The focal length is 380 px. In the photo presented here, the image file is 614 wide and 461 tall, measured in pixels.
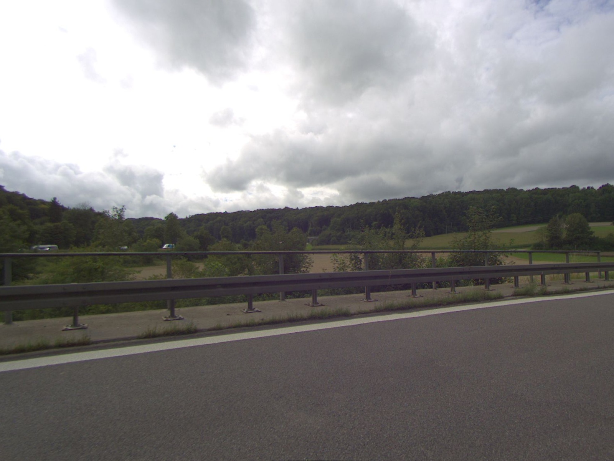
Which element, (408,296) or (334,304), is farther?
(408,296)

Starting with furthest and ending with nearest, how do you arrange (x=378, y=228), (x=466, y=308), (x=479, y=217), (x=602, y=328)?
(x=378, y=228)
(x=479, y=217)
(x=466, y=308)
(x=602, y=328)

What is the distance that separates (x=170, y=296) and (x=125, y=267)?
32743 millimetres

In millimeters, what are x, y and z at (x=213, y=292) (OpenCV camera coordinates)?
(-1511, 958, 6156)

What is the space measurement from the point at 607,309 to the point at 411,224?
8.31 meters

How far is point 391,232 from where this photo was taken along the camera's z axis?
54.2ft

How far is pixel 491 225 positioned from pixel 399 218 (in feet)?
11.9

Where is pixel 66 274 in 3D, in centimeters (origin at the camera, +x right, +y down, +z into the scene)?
(-1946, 342, 3144)

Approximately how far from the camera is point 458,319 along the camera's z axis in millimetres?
6324

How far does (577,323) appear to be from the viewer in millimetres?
6107

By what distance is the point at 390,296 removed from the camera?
8333mm

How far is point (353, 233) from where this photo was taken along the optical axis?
1530 centimetres

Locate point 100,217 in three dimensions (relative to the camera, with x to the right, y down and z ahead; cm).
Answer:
(-1688, -101, 3165)

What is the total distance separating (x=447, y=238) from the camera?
51.0 ft

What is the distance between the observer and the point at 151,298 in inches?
226

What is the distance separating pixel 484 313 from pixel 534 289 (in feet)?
12.6

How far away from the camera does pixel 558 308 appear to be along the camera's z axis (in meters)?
7.40

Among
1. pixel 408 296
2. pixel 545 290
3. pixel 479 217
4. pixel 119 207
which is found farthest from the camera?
pixel 119 207

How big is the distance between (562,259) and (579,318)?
8.12m

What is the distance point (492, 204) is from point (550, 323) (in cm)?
959

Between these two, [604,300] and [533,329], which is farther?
[604,300]

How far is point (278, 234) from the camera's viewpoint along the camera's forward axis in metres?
19.1

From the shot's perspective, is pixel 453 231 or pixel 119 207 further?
pixel 119 207
